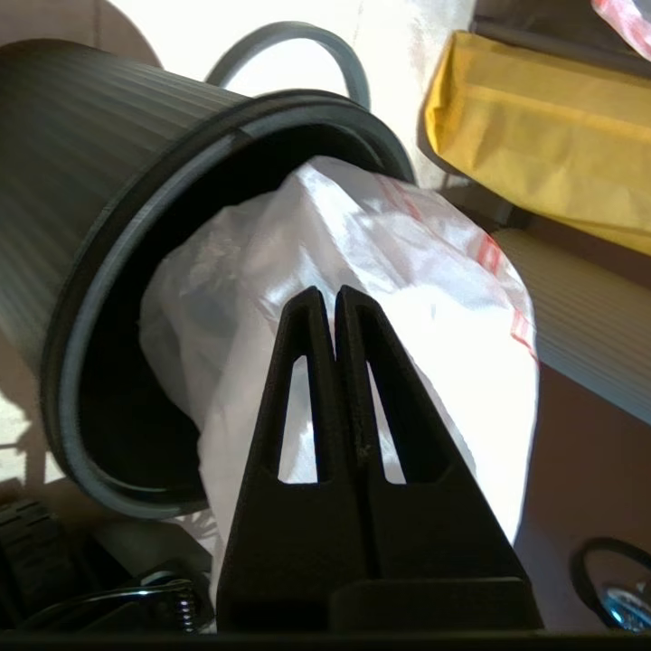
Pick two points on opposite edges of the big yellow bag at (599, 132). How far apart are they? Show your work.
Actual size: about 17.7 cm
Endpoints: (569, 224), (619, 73)
Size in the image = sqrt((619 - 569)^2 + (224 - 73)^2) = 159 px
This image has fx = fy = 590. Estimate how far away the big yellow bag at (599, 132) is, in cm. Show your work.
Distance = focal length * actual size / size in the image = 590 * 17.7 / 159 = 65.7 cm
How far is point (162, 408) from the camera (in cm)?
42.9
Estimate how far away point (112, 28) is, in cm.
46.6
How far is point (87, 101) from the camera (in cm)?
31.7
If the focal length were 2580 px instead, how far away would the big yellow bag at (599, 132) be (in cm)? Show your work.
Distance = focal length * actual size / size in the image = 2580 * 17.7 / 159 = 287.2 cm
